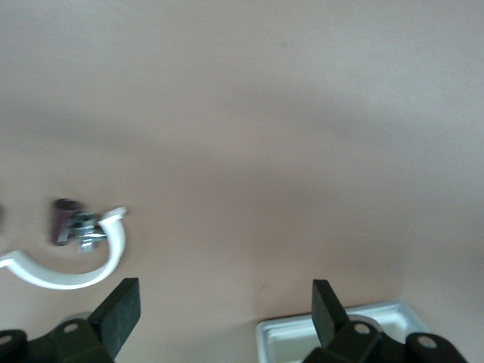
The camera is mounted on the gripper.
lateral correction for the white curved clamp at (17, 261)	left
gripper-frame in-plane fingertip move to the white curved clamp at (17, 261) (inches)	left: 12; down: 3
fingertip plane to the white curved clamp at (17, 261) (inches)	10
